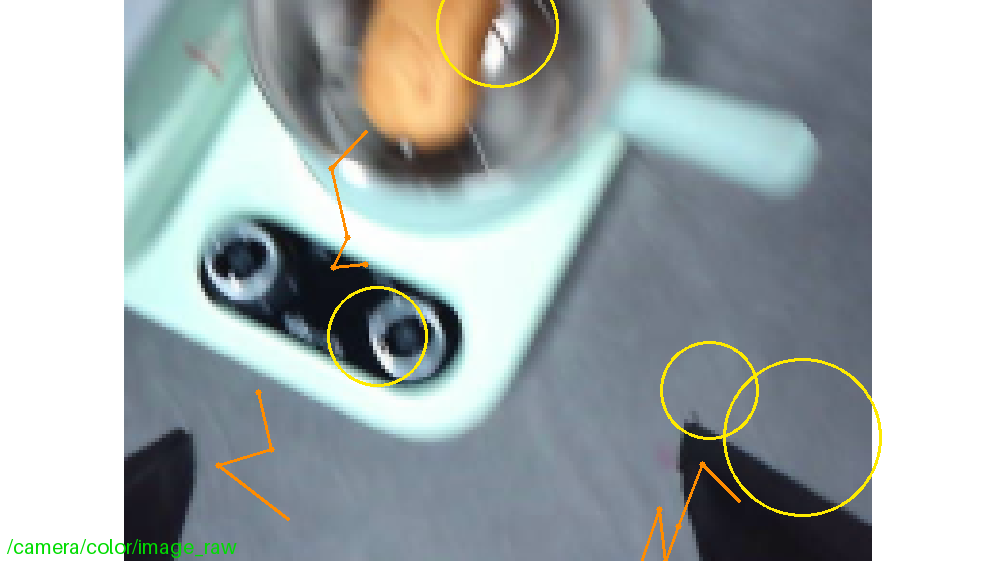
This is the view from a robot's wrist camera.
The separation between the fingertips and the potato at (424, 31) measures 204 mm.
